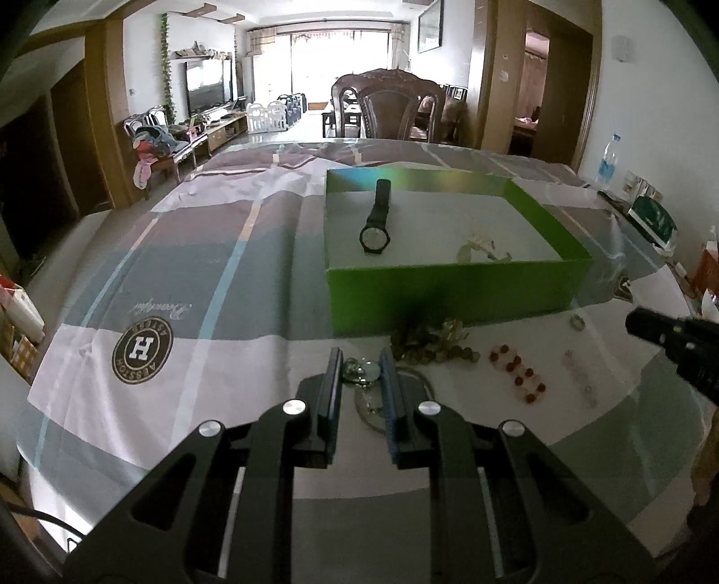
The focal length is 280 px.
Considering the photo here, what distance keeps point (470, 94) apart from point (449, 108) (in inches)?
11.62

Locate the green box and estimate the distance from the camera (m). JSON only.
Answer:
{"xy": [450, 292], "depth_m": 0.212}

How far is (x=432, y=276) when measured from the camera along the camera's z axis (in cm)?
19.7

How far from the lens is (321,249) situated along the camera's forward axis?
12.78 inches

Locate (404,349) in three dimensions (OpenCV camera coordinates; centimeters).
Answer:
(3.6, 5.3, 22.0)

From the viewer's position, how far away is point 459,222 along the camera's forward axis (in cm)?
35.3

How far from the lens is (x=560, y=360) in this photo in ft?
0.69

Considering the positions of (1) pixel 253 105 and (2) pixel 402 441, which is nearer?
(2) pixel 402 441

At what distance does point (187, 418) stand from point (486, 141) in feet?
8.30

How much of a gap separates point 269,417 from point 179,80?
14.514ft

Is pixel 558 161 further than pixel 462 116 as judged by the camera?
Yes

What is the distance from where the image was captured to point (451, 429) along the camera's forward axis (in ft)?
0.21

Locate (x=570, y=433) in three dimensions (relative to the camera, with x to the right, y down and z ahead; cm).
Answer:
(17.7, 12.6, 15.6)

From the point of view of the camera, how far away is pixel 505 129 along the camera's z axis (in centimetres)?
184.3

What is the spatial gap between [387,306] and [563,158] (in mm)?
3380

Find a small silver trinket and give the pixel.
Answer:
[361,371]

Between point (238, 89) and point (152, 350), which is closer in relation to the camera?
point (152, 350)

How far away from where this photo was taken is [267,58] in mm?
3929

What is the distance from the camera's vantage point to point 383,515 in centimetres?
12.9
